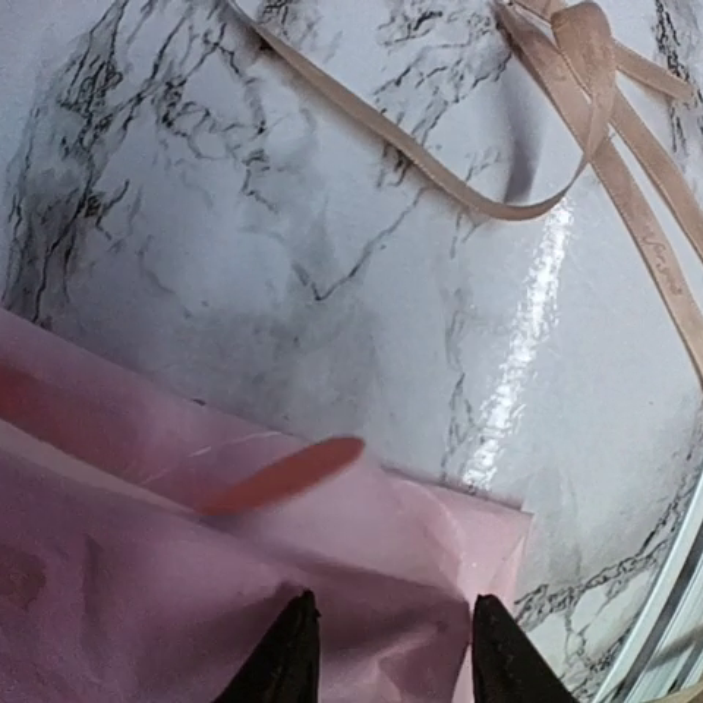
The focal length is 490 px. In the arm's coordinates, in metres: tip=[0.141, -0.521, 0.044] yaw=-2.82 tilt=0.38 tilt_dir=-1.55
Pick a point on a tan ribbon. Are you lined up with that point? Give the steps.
Tan ribbon: pixel (574, 69)
Going straight down, the gripper lands at: (387, 584)
Offset right in the picture ≈ 0.057 m
Offset up in the picture ≈ 0.133 m
Picture right, in the arm's axes = (cos(yaw), sin(yaw)) = (cos(-2.82), sin(-2.82)) = (-0.949, -0.316)
Picture up, in the arm's axes = (-sin(yaw), cos(yaw)) = (0.316, -0.949)
Move = offset right · picture right + offset up · picture up = 0.057 · (-0.949, -0.316) + 0.133 · (0.316, -0.949) = (-0.012, -0.144) m
Goal = tip + move = (0.141, -0.521) + (-0.012, -0.144) = (0.129, -0.665) m
Length of the move = √((-0.012)² + (-0.144)²) = 0.144 m
Lined up (within 0.02 m)? 0.144 ≥ 0.02, so no
